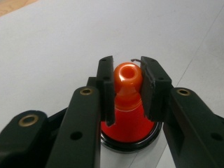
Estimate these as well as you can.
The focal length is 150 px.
> Please report the distance between the lens and the stamp at (x=127, y=75). Answer in a sentence.
Its depth is about 100 mm.
> Checking: how far is the spot at pixel (x=37, y=80) from the stamp at (x=127, y=75)? Tell me briefly.
Roughly 123 mm in a straight line.
> Give an estimate of the distance between the spot at pixel (x=104, y=94) and the spot at pixel (x=104, y=147). Tell me briefly.
roughly 76 mm
